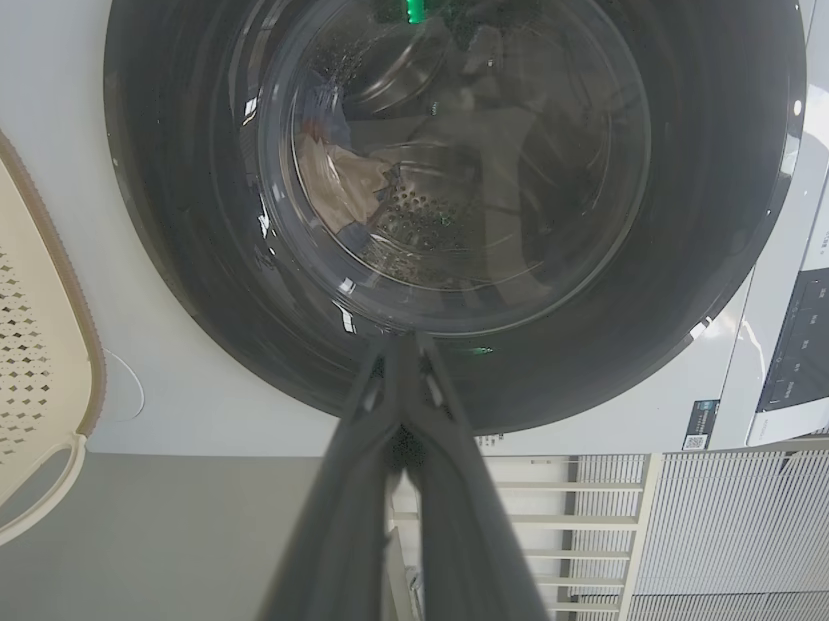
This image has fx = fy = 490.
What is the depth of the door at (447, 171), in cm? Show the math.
Physical size ≈ 47.6 cm
Opposite edges: (115, 171), (777, 171)
Apparent size = 777 − 115 = 662 px
Distance from the camera = focal length × physical size ÷ apparent size = 490 × 47.6 ÷ 662 = 35.2 cm
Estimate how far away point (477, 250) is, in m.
0.435
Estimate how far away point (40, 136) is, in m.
0.379
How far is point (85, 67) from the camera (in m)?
0.352
